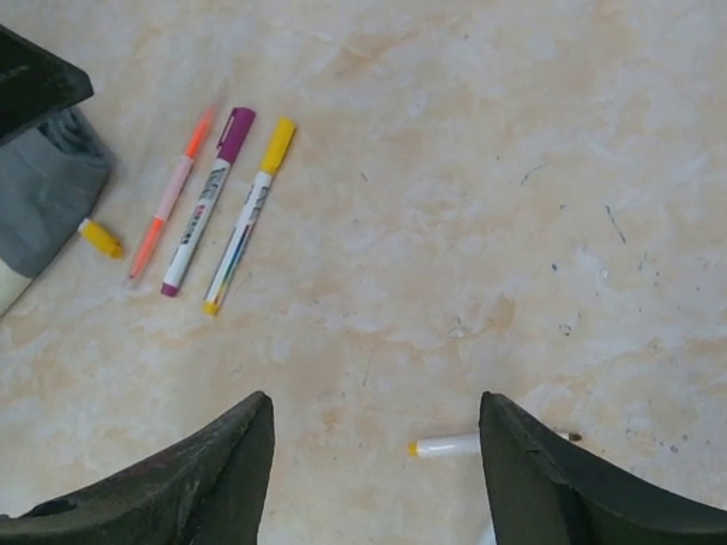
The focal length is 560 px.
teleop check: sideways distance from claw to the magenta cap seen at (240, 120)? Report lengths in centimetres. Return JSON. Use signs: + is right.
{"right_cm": -9.9}
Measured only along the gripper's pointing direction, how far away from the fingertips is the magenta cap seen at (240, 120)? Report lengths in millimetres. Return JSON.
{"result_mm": 275}
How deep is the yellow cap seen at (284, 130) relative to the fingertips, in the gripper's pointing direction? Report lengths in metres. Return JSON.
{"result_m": 0.257}
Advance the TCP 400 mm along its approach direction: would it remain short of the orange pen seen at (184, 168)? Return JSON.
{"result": false}
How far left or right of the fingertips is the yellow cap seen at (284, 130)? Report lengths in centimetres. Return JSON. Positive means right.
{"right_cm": -6.7}
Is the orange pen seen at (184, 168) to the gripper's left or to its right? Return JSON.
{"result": "left"}
